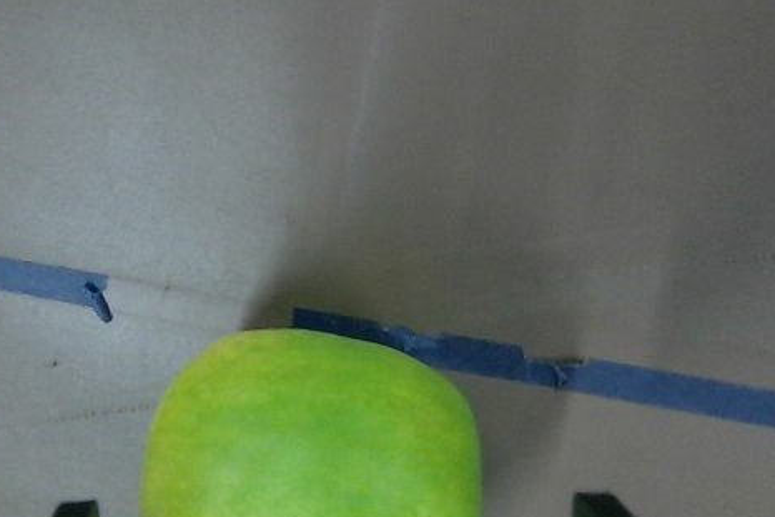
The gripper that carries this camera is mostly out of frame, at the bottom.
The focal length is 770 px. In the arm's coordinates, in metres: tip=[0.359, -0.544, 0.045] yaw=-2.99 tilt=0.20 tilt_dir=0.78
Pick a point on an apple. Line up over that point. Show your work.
Apple: pixel (313, 476)
Spot straight below the gripper: (331, 514)
Offset right in the image ≈ -0.001 m
Offset up in the image ≈ 0.018 m
Image right, in the arm's axes = (cos(yaw), sin(yaw)) = (cos(-2.99), sin(-2.99)) = (-0.989, -0.151)
Image up, in the arm's axes = (-sin(yaw), cos(yaw)) = (0.151, -0.989)
Move = offset right · image right + offset up · image up = -0.001 · (-0.989, -0.151) + 0.018 · (0.151, -0.989) = (0.004, -0.018) m
New position = tip + move = (0.359, -0.544) + (0.004, -0.018) = (0.363, -0.562) m
Length of the move = √(0.004² + (-0.018)²) = 0.018 m
Already lined up (within 0.02 m)? 0.018 < 0.02, so yes
